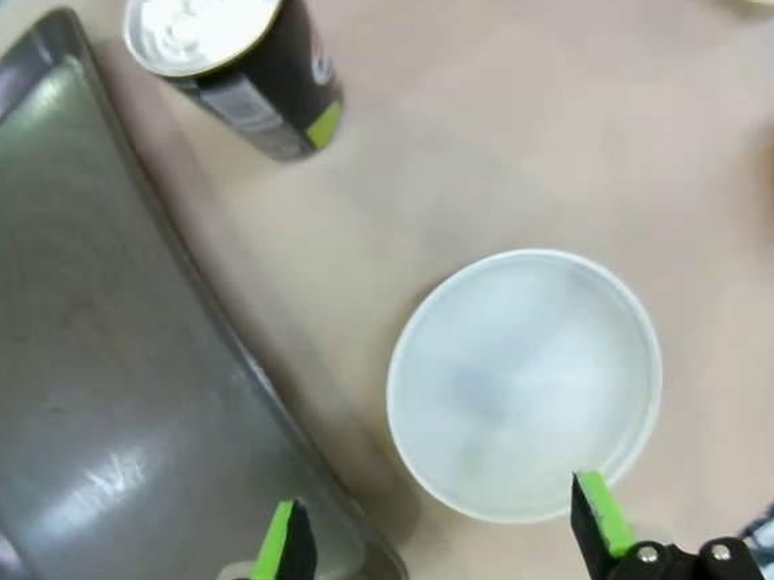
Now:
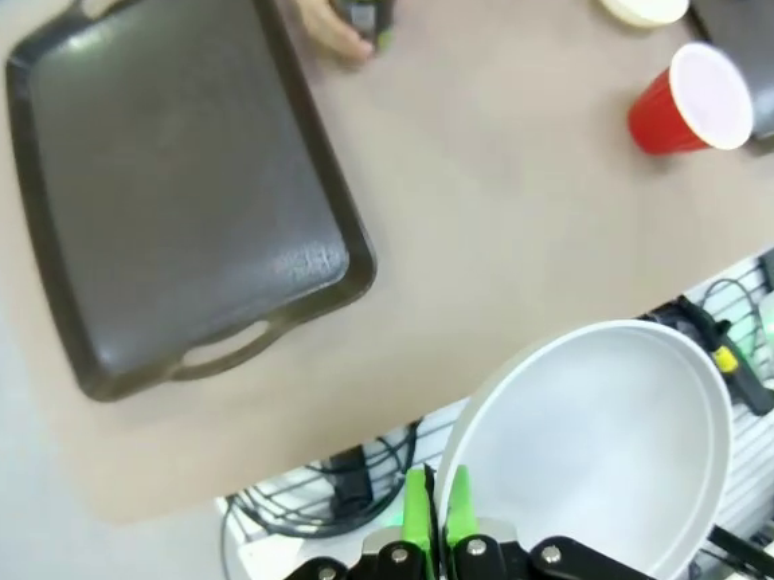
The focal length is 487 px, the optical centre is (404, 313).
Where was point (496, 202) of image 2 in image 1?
[604, 382]
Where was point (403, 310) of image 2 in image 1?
[477, 577]
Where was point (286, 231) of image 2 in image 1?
hidden
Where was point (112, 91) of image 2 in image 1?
out of view
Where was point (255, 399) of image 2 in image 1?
out of view
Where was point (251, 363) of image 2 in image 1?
out of view
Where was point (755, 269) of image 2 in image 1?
out of view
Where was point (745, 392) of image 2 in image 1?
out of view
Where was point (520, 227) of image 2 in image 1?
[643, 408]
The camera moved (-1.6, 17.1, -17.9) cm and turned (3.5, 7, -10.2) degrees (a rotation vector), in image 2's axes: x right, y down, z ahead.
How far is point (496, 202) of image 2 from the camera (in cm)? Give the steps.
In image 1: (604, 382)
Lens distortion: too large to triangulate
Estimated depth: about 43.5 cm
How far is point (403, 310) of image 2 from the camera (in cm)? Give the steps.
In image 1: (477, 577)
Lens distortion: too large to triangulate
Estimated depth: about 42.0 cm
